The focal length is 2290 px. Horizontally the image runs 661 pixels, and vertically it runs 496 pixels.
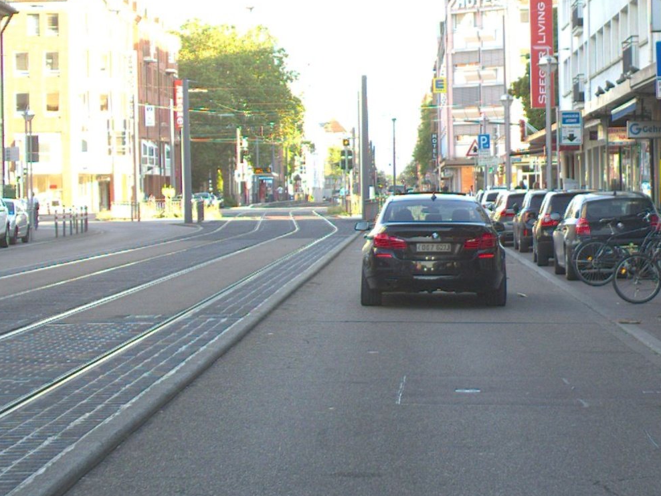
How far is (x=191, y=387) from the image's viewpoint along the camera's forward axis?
16699mm

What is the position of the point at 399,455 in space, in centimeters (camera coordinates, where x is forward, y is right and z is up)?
(1322, 40, -119)

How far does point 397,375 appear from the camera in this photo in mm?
18887

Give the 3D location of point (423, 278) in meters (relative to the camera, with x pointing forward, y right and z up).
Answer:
(28.46, 1.16, -0.37)

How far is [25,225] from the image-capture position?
2770 inches

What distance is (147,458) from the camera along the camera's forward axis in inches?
510

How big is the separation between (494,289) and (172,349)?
30.1 ft

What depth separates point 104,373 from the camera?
1833cm

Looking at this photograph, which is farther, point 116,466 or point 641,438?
point 641,438

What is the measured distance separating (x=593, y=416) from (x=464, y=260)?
13.1 meters

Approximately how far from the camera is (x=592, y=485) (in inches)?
467

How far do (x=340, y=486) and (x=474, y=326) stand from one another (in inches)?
549

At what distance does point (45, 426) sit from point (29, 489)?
300 centimetres

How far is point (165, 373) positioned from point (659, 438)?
528 centimetres

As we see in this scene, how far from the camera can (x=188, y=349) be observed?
20543mm

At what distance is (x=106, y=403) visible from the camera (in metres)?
15.6

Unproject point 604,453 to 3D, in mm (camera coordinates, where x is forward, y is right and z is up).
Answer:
(13423, 1606, -1197)

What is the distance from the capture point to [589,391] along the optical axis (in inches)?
685

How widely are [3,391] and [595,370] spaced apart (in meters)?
5.42
